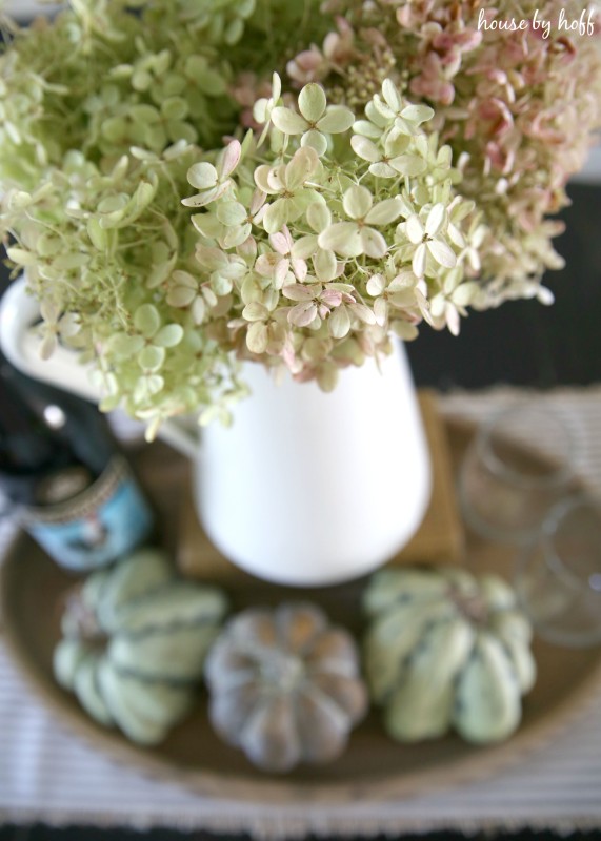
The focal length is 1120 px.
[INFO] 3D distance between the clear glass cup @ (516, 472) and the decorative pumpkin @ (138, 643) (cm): 23
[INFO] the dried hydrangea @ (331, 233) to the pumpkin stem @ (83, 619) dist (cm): 31
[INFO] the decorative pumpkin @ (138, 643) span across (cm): 9
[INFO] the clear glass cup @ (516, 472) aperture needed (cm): 6
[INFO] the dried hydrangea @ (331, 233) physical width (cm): 10
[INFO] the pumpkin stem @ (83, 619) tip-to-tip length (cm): 4
